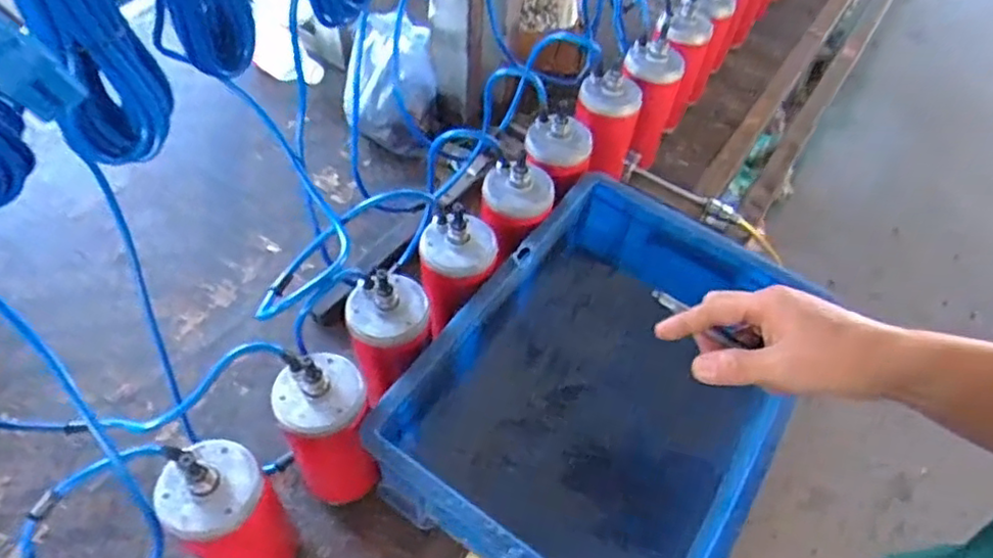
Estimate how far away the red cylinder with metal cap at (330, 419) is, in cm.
59.0
